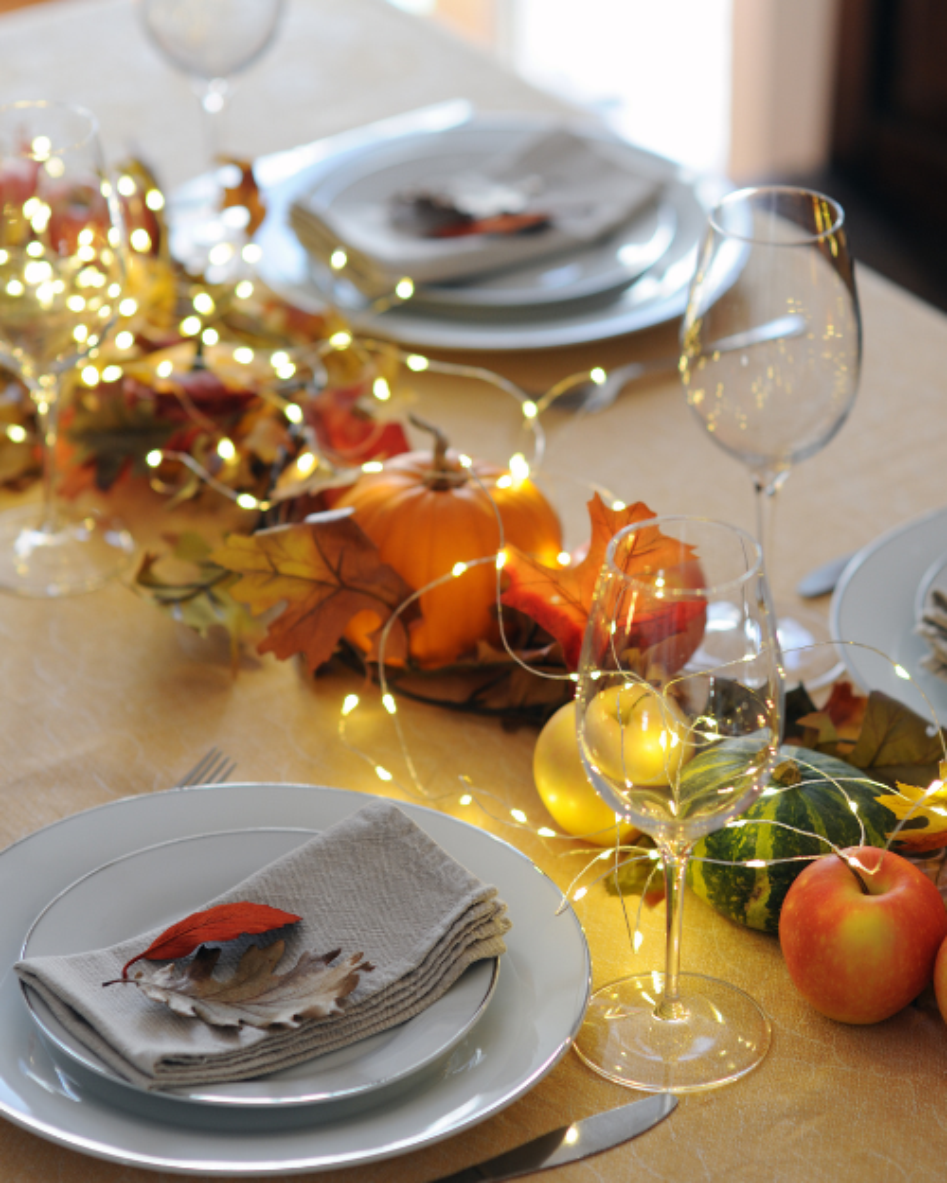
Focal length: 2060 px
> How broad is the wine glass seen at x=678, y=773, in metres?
Roughly 0.069 metres.
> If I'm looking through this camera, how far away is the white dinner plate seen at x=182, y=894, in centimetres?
That's 89.7 centimetres.
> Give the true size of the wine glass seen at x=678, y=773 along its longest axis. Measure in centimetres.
Around 22.5 centimetres, longest side.
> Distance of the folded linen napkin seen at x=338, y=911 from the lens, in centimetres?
It's 87.1 centimetres away.
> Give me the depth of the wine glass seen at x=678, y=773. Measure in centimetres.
I'd estimate 80.8 centimetres.
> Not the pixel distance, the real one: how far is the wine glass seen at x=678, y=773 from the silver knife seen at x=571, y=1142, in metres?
I get 0.154 metres.
